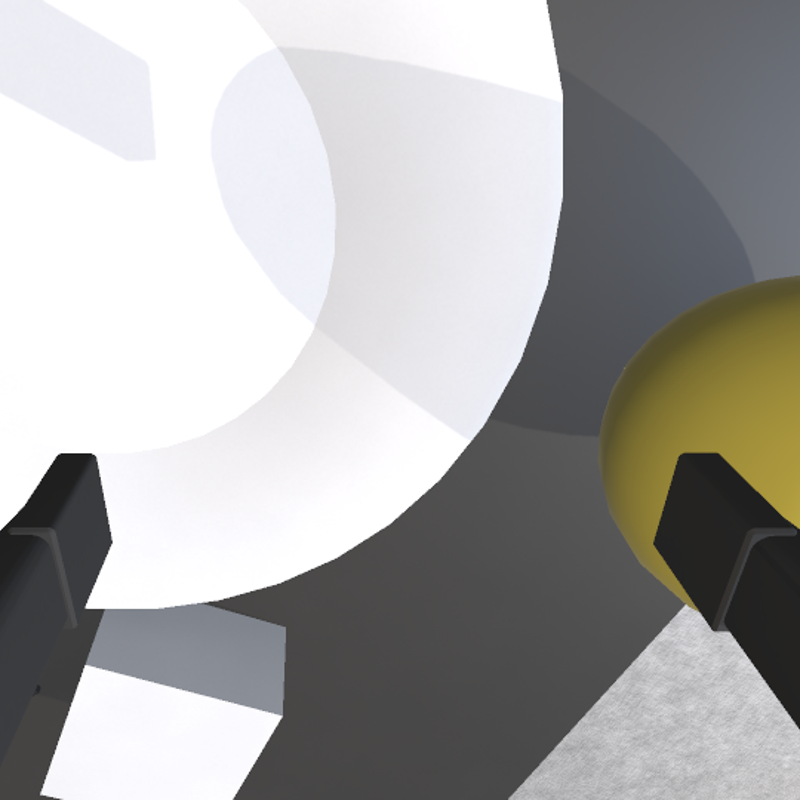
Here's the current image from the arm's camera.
**Question:** Robot, how far forward along the gripper's axis is the block at 171,705 from your fingertips?
**Answer:** 34 mm.

**Question:** the plate at 150,267 less than 200 mm from the end effector fingertips
Write 1 for yes and 0 for no.
**Answer:** 1

**Question:** What is the lateral distance, with direction, from the gripper tips to pixel 587,54?
**Answer:** Right: 43 mm.

**Question:** Which way is the block at 171,705 from the fingertips, left or right, and how far?
**Answer:** Left: 50 mm.

**Question:** Should the arm shift up or down, in the image from its camera, to be aimed at the ball at 731,403?
**Answer:** Up.

